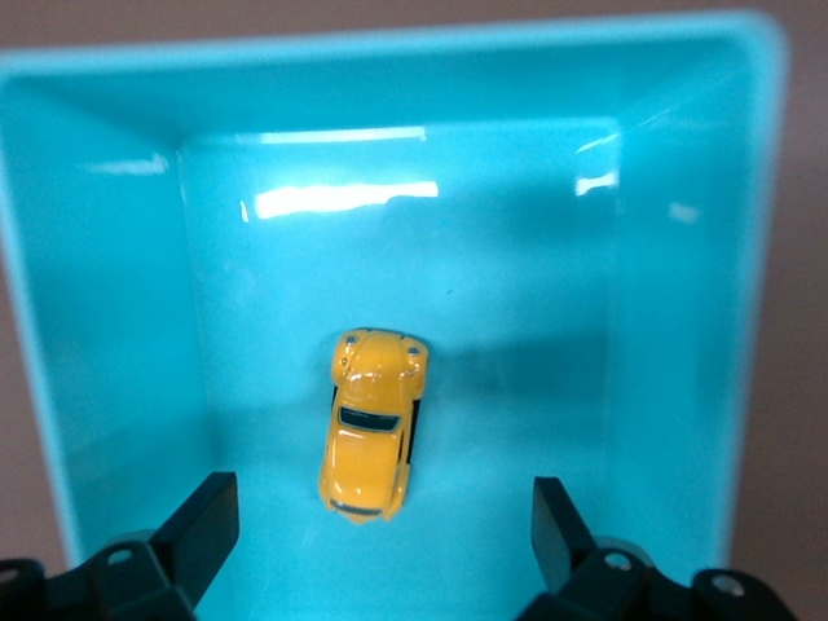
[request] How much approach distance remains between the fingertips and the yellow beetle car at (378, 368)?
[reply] The fingertips would draw even with the yellow beetle car at (378, 368) after a forward move of 8.6 cm.
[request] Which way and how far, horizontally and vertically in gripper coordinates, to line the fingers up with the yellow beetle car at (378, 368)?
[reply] To center the yellow beetle car at (378, 368) on the tool axis, the gripper moves 0.9 cm to the left and 2.9 cm up.
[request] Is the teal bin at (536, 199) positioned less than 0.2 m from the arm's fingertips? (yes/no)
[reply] Yes.
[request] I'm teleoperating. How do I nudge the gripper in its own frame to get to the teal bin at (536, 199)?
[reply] The TCP reaches the teal bin at (536, 199) after a tool-frame translation of 6.8 cm to the right, 11.2 cm up and 9.2 cm forward.
